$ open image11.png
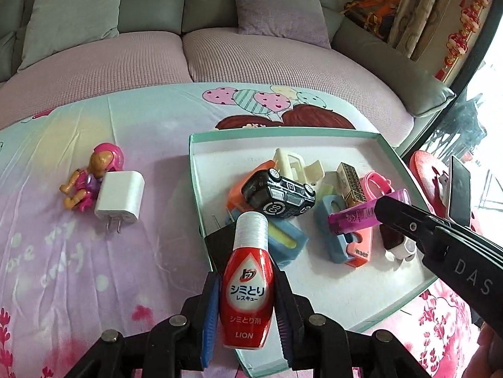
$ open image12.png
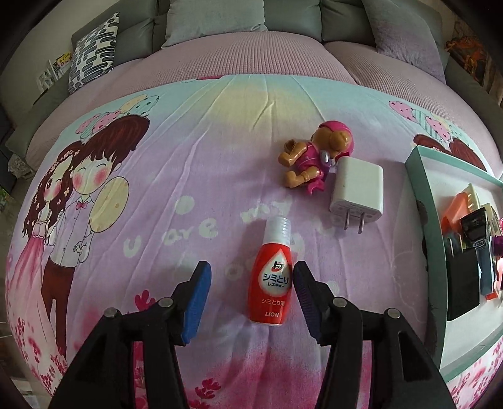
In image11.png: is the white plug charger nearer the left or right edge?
left
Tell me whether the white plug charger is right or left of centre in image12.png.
right
